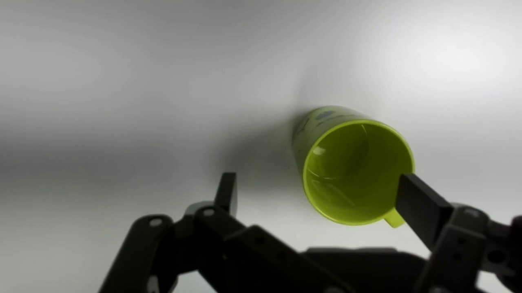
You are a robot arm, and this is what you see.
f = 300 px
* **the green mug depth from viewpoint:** 0.320 meters
